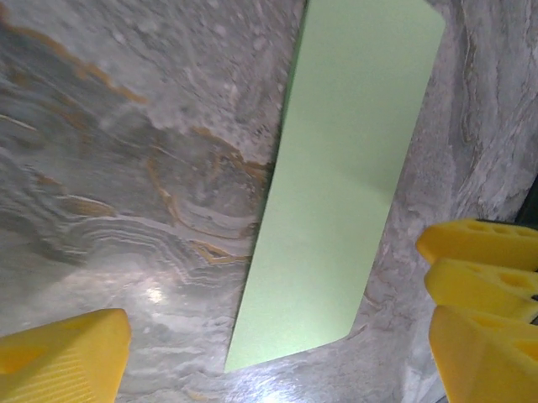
Q: In the image from the wrist camera, what shift lines the gripper up on the pale green paper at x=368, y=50? Use a full sentence.
A: The end effector points straight at the pale green paper after shifting 41 mm right and 70 mm up.
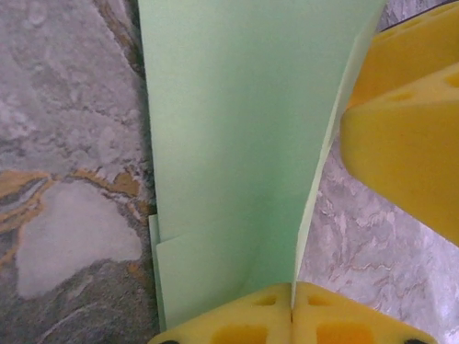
Q: In the image from the wrist camera, what shift lines the gripper up on the paper at x=249, y=28? Use a full sentence.
A: The end effector points straight at the paper at x=249, y=28 after shifting 10 mm left and 64 mm up.
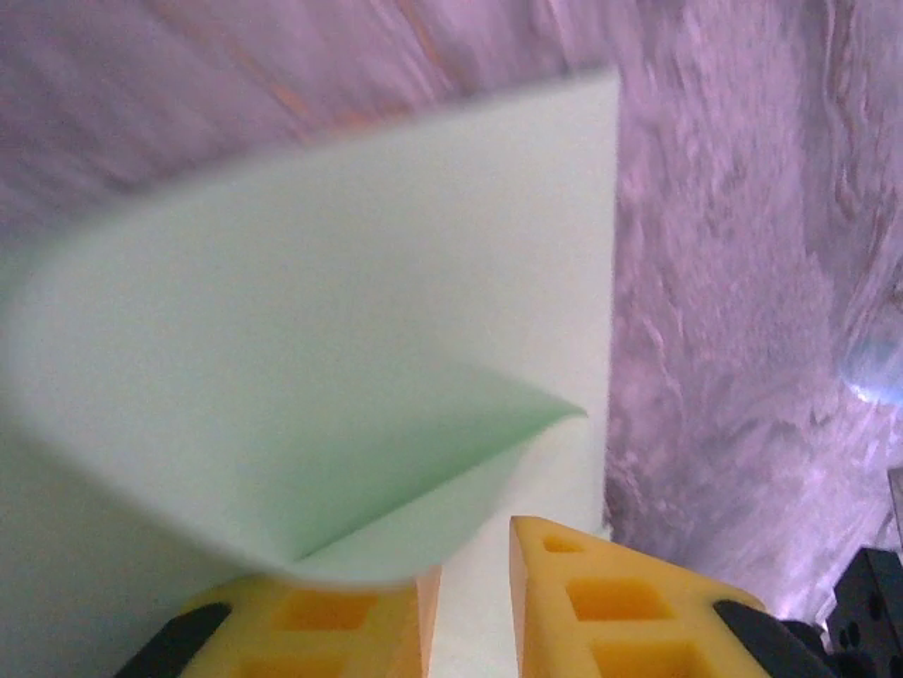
Q: In the image from the wrist camera, what shift lines the gripper up on the paper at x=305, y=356? Use a full sentence.
A: The end effector points straight at the paper after shifting 19 mm left and 42 mm up.
